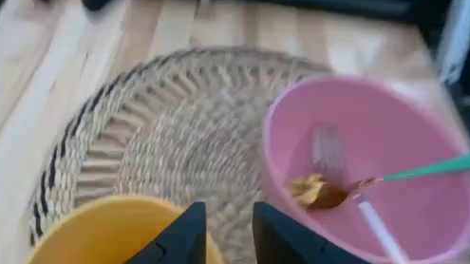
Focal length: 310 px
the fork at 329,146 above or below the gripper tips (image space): above
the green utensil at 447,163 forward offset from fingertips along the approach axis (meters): 0.112
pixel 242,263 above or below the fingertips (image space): below
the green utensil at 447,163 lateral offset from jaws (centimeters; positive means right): +16.7
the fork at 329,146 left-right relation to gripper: right
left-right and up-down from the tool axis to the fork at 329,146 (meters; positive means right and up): (+0.105, -0.025)
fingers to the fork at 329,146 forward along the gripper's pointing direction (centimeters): 17.2
